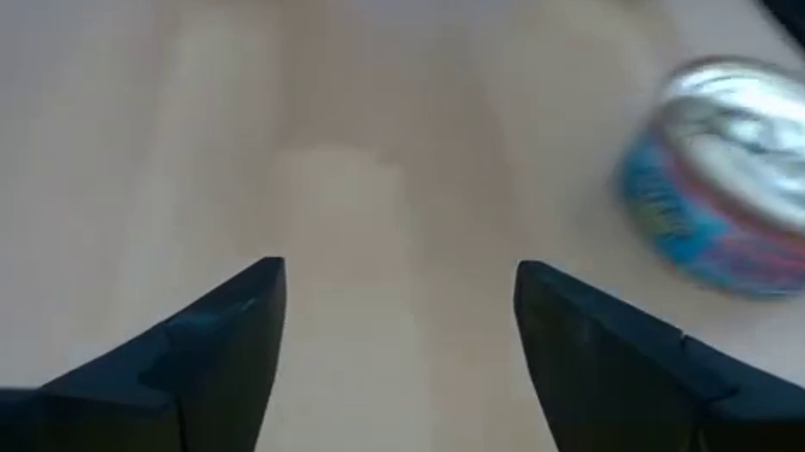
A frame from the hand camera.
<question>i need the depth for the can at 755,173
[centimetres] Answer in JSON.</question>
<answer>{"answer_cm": 17.6}</answer>
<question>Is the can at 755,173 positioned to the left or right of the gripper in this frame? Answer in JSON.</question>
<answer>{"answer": "right"}</answer>
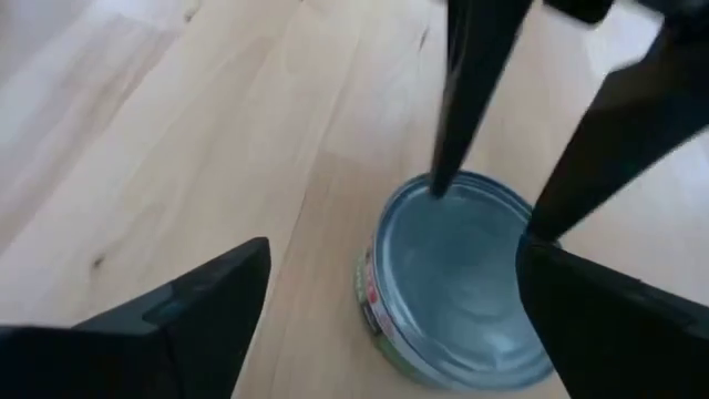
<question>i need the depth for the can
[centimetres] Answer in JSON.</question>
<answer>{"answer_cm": 12.3}</answer>
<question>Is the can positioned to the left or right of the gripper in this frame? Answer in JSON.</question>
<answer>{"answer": "right"}</answer>
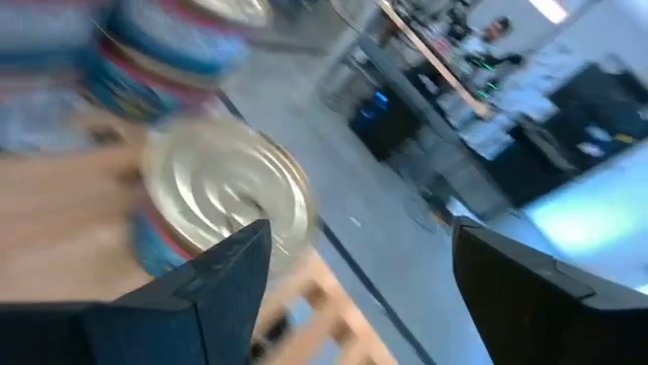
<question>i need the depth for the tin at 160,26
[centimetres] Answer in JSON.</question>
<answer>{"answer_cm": 14.9}</answer>
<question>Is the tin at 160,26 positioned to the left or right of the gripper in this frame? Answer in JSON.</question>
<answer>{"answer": "left"}</answer>
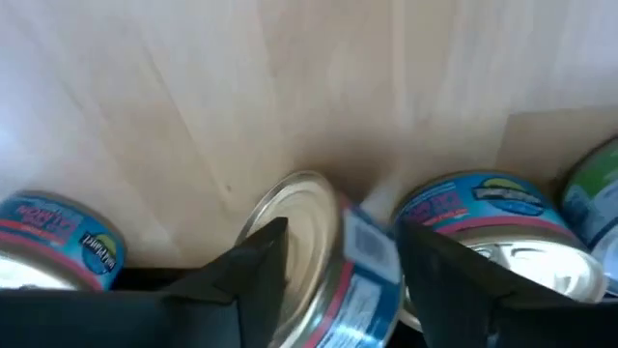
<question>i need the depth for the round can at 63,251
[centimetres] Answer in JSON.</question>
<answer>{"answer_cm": 16.7}</answer>
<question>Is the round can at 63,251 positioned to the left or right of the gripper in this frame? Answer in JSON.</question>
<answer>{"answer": "left"}</answer>
